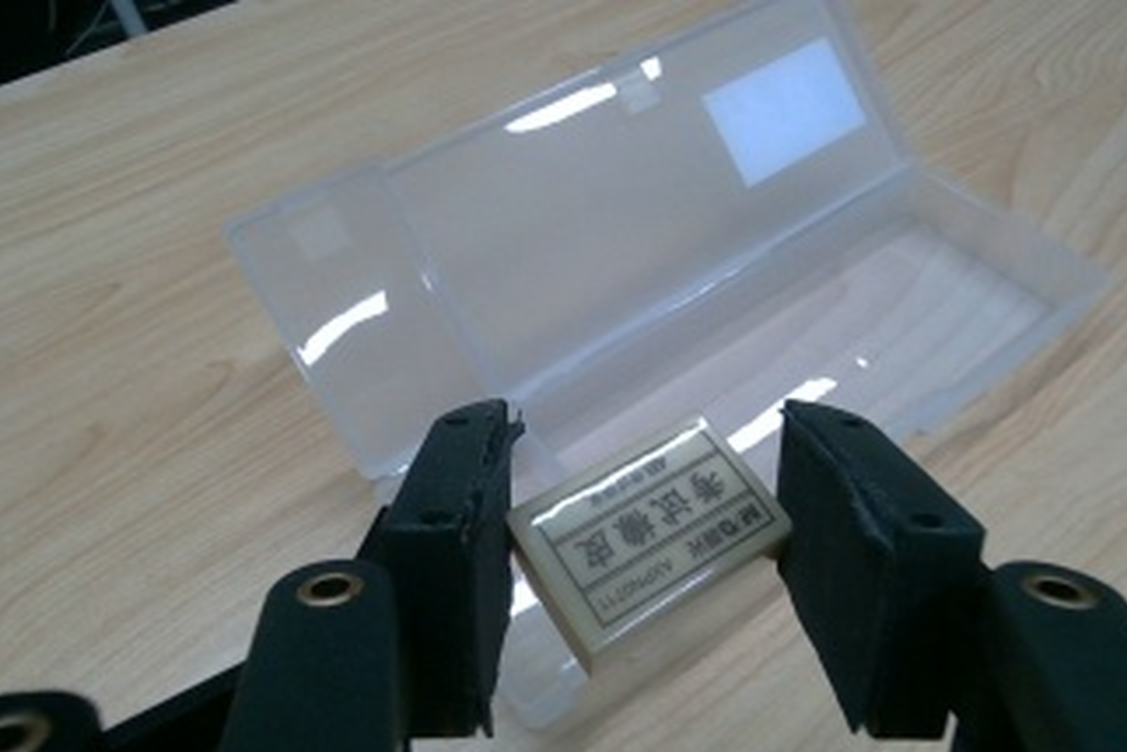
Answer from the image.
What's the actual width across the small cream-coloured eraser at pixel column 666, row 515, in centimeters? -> 1.9
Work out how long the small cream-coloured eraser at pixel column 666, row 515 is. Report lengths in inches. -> 1.2
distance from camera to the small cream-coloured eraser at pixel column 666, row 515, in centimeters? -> 9.2
